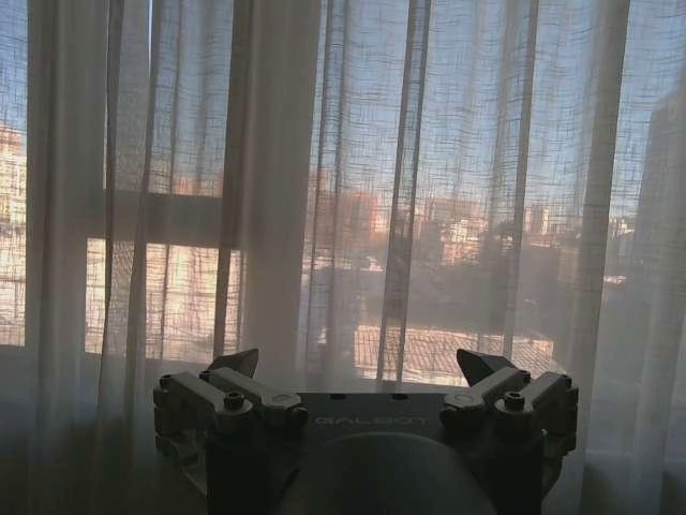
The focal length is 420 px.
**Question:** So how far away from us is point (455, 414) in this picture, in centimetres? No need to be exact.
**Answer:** Approximately 11 centimetres.

